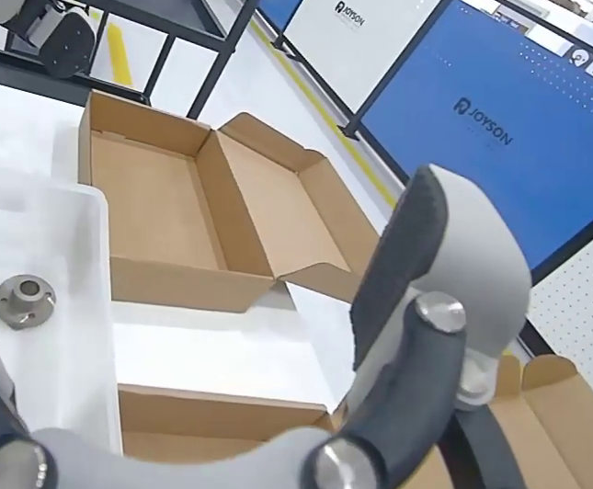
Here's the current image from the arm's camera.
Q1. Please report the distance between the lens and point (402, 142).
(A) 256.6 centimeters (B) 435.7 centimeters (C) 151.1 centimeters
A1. (A) 256.6 centimeters

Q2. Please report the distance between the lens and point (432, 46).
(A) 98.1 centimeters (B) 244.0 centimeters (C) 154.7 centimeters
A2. (B) 244.0 centimeters

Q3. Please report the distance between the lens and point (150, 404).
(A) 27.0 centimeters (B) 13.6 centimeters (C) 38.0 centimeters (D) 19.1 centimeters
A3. (C) 38.0 centimeters

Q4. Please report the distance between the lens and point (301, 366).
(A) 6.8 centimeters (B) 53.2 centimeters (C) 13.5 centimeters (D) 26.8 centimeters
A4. (B) 53.2 centimeters

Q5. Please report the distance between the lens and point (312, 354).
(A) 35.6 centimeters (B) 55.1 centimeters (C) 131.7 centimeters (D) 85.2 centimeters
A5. (B) 55.1 centimeters

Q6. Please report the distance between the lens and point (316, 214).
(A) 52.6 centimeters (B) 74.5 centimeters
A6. (B) 74.5 centimeters

